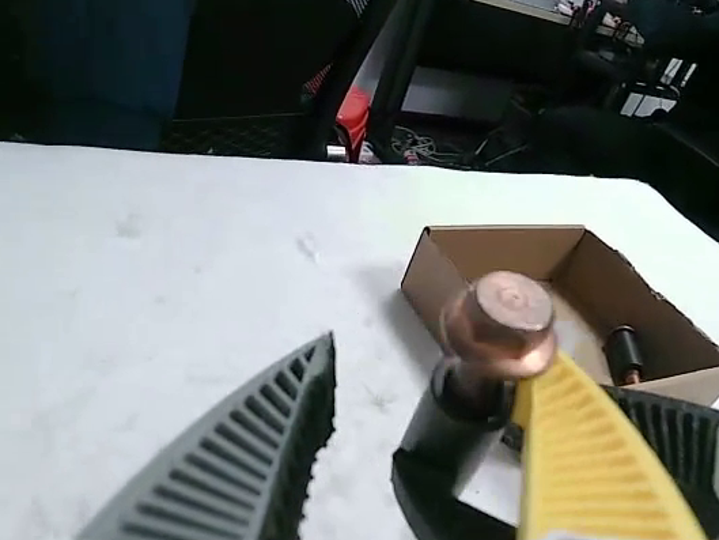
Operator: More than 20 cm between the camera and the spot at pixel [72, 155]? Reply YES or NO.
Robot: YES
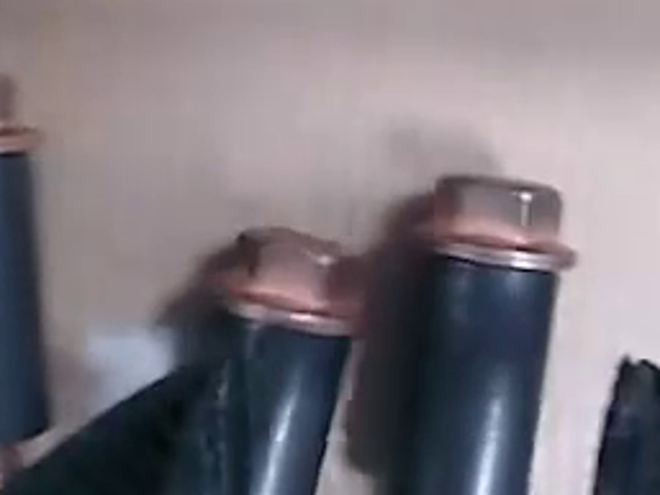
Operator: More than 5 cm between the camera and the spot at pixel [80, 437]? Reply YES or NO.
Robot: YES
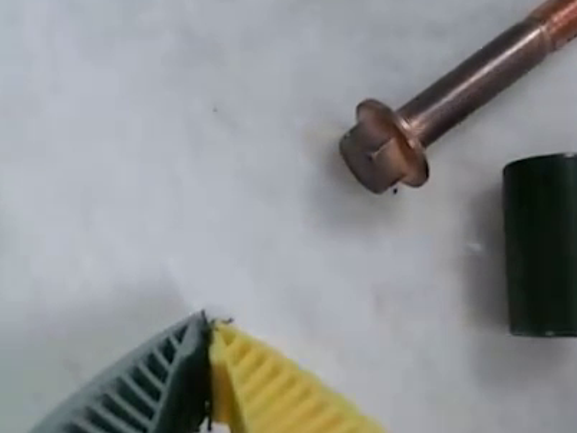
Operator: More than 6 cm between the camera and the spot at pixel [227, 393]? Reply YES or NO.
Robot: YES
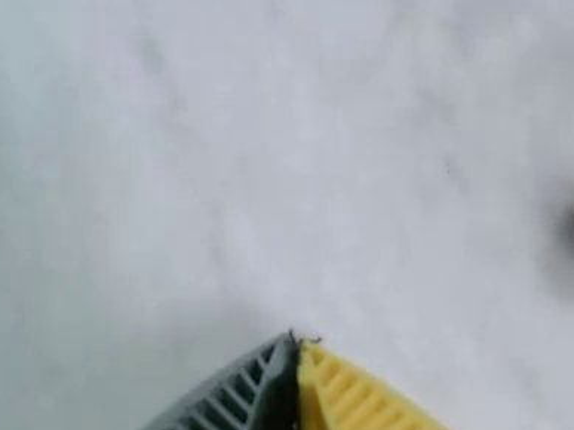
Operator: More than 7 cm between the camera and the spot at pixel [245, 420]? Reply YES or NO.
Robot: YES
